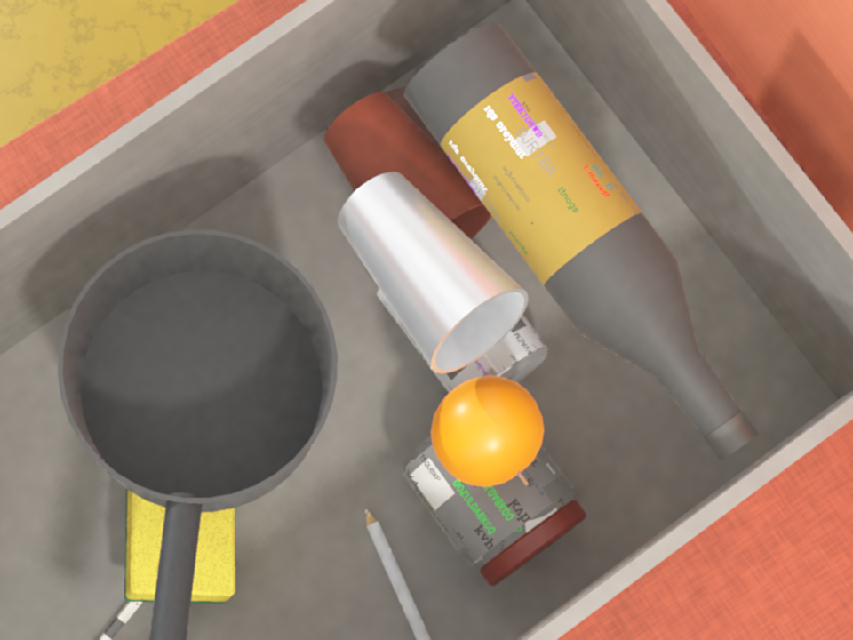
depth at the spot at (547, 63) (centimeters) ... 127.2
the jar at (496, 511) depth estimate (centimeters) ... 112.1
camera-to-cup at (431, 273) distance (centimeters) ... 102.6
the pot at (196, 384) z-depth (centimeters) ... 113.4
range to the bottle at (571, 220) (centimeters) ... 103.1
